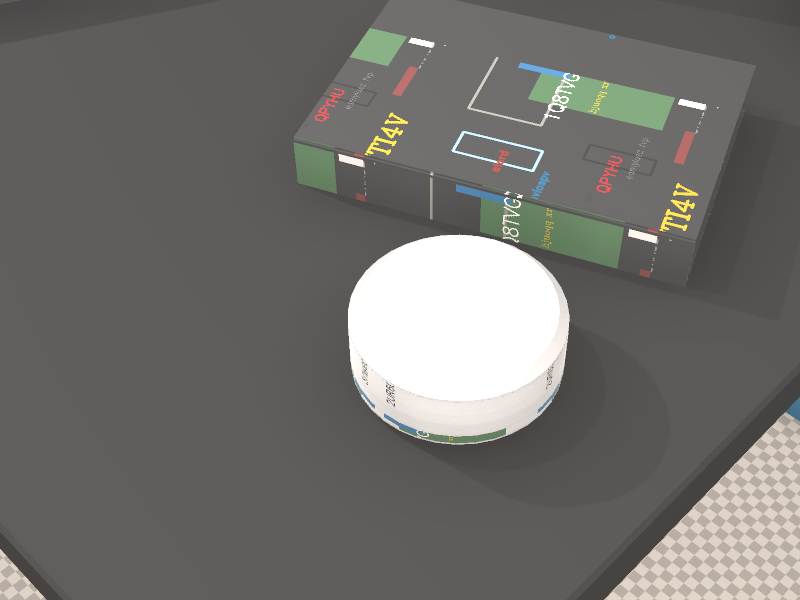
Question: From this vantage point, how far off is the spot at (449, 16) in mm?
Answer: Maybe 613mm.

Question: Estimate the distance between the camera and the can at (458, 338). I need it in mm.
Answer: The camera is 464mm from the can at (458, 338).

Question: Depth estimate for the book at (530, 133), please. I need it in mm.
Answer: Roughly 553mm from the viewpoint.

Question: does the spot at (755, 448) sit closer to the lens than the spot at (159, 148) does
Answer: no

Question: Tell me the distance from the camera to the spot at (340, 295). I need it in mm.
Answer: Looks like 527mm.

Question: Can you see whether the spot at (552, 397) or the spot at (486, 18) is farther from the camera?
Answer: Probably the spot at (486, 18).

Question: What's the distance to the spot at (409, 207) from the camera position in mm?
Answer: Estimated at 557mm.

